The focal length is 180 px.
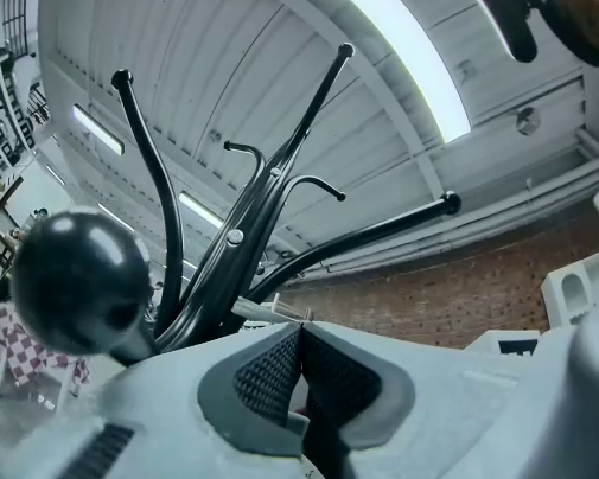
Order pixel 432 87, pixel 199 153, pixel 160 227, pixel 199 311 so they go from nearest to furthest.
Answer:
pixel 199 311 → pixel 432 87 → pixel 199 153 → pixel 160 227

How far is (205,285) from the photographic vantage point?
11.9cm

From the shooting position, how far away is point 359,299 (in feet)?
6.967

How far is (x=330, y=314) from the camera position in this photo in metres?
2.311

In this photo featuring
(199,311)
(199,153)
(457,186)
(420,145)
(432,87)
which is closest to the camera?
(199,311)

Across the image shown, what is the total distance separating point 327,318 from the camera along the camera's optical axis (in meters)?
2.313

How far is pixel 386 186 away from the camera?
5.345 ft

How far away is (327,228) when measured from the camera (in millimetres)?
2390

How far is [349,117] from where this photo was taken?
47.94 inches

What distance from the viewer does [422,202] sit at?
5.388 feet

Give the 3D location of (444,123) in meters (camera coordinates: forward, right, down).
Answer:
(0.760, 0.846, -0.670)

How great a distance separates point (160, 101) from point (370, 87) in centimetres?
207.8

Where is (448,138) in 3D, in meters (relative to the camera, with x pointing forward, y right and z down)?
(0.810, 0.912, -0.613)

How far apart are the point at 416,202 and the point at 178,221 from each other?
206.3 cm

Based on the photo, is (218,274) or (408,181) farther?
(408,181)

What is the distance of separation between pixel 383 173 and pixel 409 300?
1.315 m

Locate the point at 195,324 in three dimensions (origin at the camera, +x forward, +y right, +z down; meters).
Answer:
(0.102, -0.068, 0.056)

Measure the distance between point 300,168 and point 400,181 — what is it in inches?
39.03

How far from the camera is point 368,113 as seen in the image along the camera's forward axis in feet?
3.763

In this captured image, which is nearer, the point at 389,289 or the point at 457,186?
the point at 457,186

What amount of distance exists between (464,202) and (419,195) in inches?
20.71

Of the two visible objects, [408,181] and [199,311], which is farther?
[408,181]

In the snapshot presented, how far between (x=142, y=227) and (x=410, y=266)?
559.6cm
